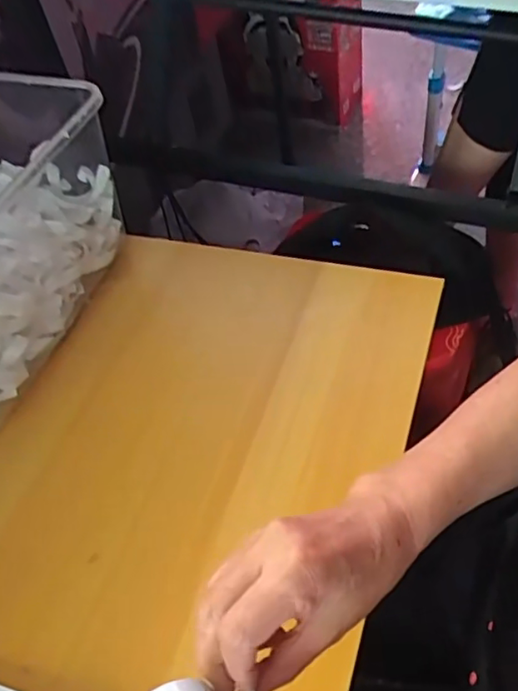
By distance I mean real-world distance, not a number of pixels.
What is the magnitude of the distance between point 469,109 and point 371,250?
0.399 metres

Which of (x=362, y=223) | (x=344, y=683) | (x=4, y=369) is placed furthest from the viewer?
(x=362, y=223)

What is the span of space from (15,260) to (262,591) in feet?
1.182

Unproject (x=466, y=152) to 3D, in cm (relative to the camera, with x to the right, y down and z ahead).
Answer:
(34.6, -30.4, 96.8)

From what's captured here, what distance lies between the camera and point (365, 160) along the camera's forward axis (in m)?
1.801

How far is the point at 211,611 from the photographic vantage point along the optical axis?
256 millimetres

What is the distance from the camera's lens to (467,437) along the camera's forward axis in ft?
1.103

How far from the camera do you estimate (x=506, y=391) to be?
362mm

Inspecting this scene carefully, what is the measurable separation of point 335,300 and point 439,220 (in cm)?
25.4

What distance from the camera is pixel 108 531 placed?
428 millimetres

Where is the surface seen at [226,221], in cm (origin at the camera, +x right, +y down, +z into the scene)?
(-5.2, -24.8, 133.9)

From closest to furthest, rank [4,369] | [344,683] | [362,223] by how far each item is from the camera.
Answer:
[344,683]
[4,369]
[362,223]

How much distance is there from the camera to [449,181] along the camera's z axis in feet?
3.198

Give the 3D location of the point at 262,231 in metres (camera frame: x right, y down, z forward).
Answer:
(0.024, -0.239, 1.392)

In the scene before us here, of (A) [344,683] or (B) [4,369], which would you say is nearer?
(A) [344,683]

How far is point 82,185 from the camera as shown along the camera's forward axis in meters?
0.603

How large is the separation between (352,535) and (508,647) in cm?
16.1

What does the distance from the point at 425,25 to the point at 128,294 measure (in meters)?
0.458

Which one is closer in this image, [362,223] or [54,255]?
[54,255]

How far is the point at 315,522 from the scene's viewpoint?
277 mm

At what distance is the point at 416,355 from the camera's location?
1.748 ft

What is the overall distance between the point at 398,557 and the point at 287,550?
0.072m
